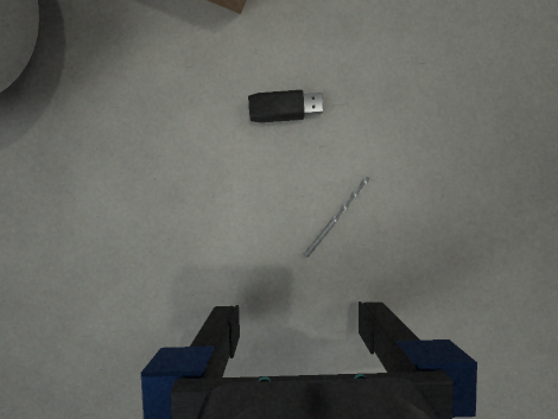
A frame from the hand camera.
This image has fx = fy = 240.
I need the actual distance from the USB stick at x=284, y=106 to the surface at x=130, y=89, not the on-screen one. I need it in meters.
0.105 meters
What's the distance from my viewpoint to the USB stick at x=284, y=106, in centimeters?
14.9 centimeters
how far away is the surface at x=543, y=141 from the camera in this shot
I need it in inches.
6.0 inches
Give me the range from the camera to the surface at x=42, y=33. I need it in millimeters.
164 millimeters
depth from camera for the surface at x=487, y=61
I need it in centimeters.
15.3 centimeters
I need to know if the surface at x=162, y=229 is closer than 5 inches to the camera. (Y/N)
N
